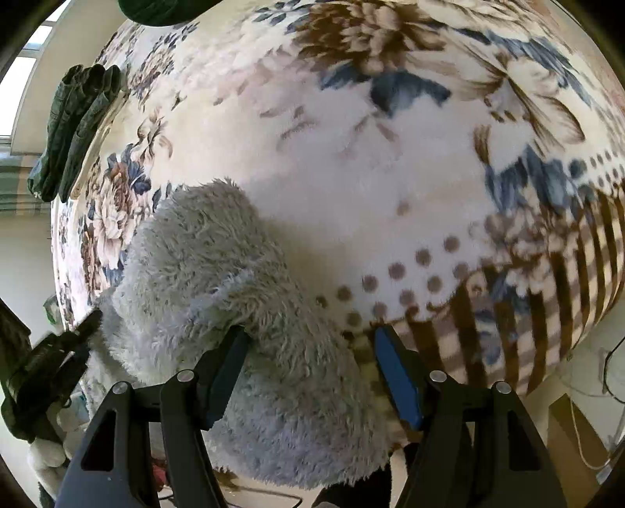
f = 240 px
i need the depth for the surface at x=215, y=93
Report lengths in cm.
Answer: 22 centimetres.
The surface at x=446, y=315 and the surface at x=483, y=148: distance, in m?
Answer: 0.13 metres.
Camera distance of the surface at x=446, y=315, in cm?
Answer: 15 centimetres.
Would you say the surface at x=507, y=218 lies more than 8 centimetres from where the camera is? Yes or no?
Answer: Yes.
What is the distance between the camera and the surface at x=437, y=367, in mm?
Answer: 154 millimetres.
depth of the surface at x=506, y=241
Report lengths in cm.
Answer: 13 centimetres.
